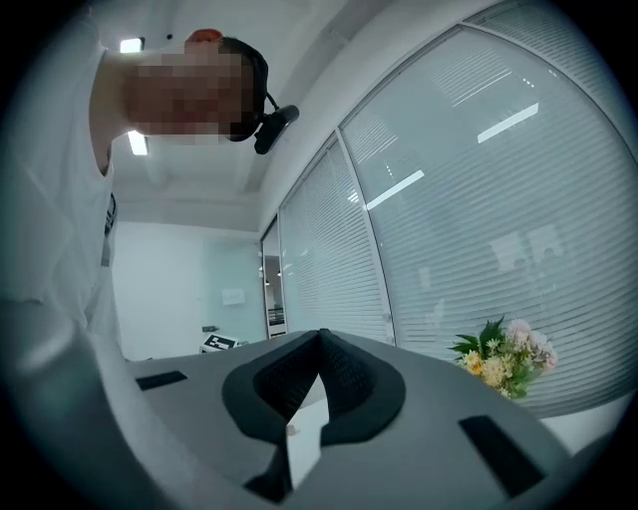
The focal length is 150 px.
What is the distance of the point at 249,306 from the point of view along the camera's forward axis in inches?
78.31

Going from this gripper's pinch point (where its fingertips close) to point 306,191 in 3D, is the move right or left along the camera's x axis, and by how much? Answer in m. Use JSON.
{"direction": "left", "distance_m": 0.107}

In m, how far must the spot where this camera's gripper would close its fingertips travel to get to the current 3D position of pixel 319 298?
0.89

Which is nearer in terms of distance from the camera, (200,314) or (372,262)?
(372,262)

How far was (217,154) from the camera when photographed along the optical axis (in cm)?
181.4

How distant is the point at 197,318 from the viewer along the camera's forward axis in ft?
5.14

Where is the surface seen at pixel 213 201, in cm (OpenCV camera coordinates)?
(-180.2, -88.2, 217.2)

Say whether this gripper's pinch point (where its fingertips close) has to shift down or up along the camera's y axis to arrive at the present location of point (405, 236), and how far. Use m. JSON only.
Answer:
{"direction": "up", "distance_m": 0.117}

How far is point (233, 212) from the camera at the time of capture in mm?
2304

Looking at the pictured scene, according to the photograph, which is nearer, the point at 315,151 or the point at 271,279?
the point at 315,151

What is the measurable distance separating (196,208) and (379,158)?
2.67 m

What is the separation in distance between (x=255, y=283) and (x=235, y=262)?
43.3 centimetres

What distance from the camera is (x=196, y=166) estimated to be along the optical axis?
1.86 m

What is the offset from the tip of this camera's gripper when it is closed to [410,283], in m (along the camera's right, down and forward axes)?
(0.332, 0.055, 0.389)

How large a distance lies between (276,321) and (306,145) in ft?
7.49

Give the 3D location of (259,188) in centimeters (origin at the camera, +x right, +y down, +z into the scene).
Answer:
(-114.8, -123.1, 261.4)

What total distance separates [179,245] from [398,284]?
8.507 feet

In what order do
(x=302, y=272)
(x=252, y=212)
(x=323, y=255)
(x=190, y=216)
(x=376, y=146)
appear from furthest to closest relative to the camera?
(x=252, y=212) > (x=190, y=216) > (x=302, y=272) > (x=323, y=255) > (x=376, y=146)

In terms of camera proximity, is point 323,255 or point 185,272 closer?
point 323,255

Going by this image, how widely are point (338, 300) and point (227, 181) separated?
279.9 centimetres

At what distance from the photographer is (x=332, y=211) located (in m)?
0.90

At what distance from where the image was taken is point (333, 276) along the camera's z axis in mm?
861

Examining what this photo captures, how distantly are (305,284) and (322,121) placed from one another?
134.6 cm

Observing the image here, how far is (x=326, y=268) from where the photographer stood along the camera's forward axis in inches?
36.16

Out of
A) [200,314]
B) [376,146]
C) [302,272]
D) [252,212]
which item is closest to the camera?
[376,146]

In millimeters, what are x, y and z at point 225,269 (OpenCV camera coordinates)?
(-1361, 226, 1961)

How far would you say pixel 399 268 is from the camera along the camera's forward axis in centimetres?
53.6
